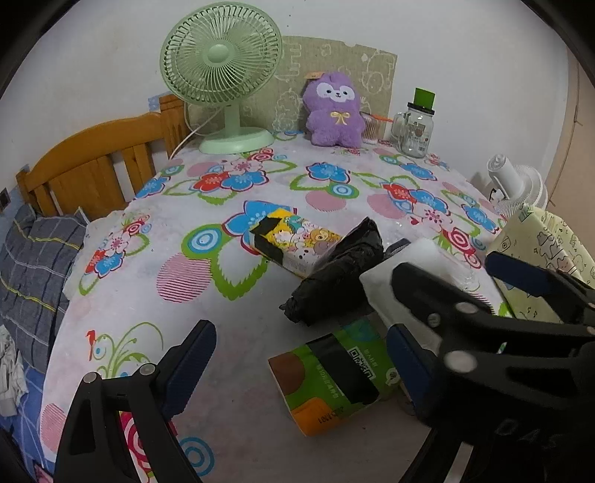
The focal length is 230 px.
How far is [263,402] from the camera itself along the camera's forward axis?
12.4 centimetres

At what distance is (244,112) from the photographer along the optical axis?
0.508m

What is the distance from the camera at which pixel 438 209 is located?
0.306m

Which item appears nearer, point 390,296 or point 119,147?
point 390,296

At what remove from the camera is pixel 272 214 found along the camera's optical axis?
0.734 feet

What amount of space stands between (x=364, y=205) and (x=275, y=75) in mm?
452

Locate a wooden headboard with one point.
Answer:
[93,163]

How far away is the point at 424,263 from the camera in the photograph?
14.1 cm

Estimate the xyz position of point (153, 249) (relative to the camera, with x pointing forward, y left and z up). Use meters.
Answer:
(0.213, 0.159, 0.011)

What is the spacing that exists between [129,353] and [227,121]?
47.5 centimetres

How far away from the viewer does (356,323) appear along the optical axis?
0.143m

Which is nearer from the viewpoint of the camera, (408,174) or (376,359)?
(376,359)

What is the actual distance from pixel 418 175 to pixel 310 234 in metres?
0.339

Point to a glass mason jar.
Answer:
(415, 128)

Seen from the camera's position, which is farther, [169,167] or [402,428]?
[169,167]

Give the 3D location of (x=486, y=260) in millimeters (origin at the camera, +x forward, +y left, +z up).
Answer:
(131, -142, -1)

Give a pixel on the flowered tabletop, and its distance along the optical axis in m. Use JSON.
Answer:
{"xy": [260, 297], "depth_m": 0.182}

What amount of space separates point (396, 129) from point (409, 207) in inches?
12.92

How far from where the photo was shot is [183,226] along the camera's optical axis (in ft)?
0.790

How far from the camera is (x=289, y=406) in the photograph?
0.344ft

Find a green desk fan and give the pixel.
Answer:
(221, 55)
